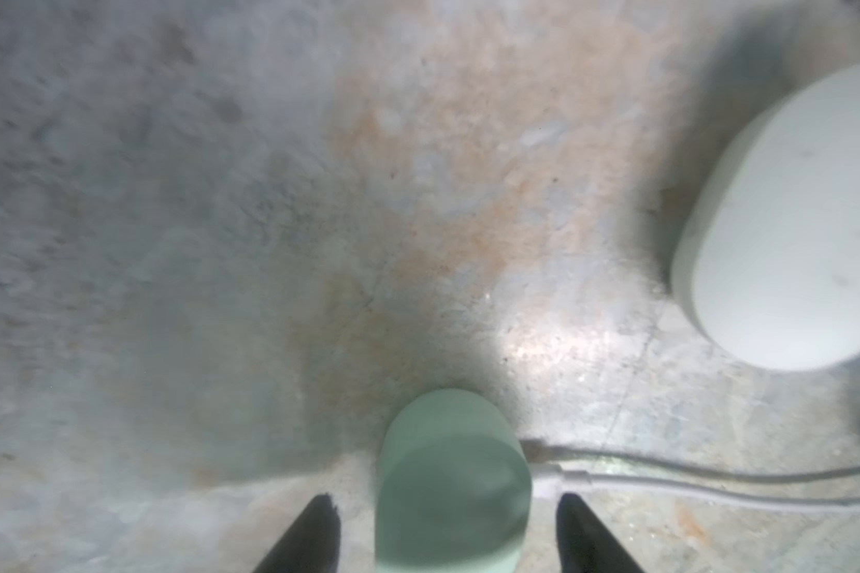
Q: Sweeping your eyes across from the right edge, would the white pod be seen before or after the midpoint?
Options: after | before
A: before
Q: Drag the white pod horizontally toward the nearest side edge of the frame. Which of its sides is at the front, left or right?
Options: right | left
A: right
